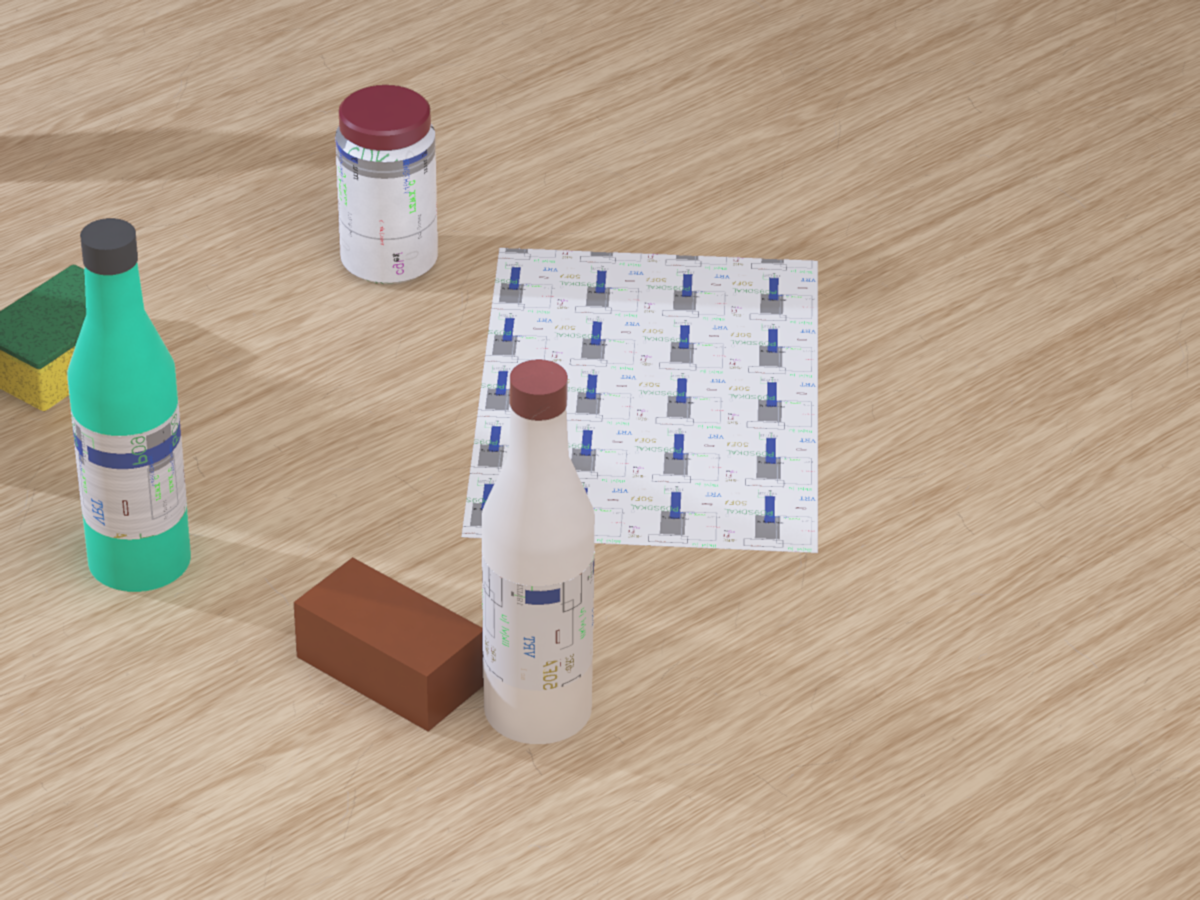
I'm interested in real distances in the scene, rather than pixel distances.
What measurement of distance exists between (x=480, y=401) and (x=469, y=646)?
27.2 centimetres

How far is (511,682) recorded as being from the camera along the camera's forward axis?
1.782m

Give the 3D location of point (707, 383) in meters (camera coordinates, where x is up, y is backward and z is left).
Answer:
(0.042, -2.062, -0.067)

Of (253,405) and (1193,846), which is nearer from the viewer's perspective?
(1193,846)

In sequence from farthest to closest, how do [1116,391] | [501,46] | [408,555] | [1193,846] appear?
[501,46] > [1116,391] > [408,555] > [1193,846]

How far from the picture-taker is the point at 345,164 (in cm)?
208.9

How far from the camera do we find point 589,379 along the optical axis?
6.772 ft

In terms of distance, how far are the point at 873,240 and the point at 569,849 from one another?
0.600 metres

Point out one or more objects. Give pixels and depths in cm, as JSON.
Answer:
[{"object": "block", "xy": [389, 643], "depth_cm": 180.7}, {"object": "bottle", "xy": [126, 424], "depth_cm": 182.4}]

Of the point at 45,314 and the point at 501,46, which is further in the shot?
the point at 501,46

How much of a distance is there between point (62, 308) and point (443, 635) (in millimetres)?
393

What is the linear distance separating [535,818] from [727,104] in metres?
0.719

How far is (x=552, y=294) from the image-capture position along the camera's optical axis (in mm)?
2134

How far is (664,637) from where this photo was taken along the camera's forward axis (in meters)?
1.876

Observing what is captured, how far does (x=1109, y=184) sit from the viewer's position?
7.360 ft

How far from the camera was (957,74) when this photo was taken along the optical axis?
7.712 feet

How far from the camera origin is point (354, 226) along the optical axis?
211.4cm

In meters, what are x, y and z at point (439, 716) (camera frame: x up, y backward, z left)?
(-0.147, -1.816, 0.089)
